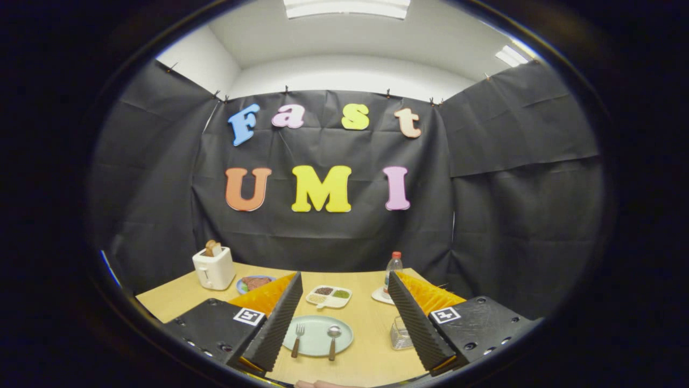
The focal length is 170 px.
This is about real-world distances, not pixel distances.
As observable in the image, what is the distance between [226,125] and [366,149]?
3.441 feet

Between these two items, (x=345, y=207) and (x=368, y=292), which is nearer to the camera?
(x=368, y=292)

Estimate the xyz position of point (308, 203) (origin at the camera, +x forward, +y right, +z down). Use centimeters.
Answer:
(99.4, -23.7, 3.7)

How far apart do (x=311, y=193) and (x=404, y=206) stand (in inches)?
22.74

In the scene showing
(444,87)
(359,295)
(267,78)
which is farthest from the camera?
(444,87)

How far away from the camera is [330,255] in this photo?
3.190ft

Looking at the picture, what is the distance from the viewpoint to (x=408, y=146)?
3.581ft

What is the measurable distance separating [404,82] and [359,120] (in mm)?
714

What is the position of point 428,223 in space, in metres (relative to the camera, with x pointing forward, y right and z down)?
(1.030, 0.512, 0.185)

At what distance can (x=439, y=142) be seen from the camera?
1074mm

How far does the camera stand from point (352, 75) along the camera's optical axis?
1096 millimetres

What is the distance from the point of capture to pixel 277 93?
0.981 meters

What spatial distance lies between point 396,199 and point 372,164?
294 millimetres

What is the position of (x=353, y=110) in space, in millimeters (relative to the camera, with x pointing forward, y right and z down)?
(1064, 28, -699)

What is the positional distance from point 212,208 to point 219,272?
59.6 cm

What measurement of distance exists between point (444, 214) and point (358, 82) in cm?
132.5

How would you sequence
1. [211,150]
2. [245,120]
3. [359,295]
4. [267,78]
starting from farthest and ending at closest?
[267,78]
[245,120]
[211,150]
[359,295]

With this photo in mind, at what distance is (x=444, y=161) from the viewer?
105.2cm

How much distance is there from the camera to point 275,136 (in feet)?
3.173

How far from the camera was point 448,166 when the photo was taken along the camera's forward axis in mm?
1049

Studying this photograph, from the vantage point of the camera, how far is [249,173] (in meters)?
0.920

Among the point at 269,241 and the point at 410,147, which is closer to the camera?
the point at 269,241

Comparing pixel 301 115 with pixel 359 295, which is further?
pixel 301 115
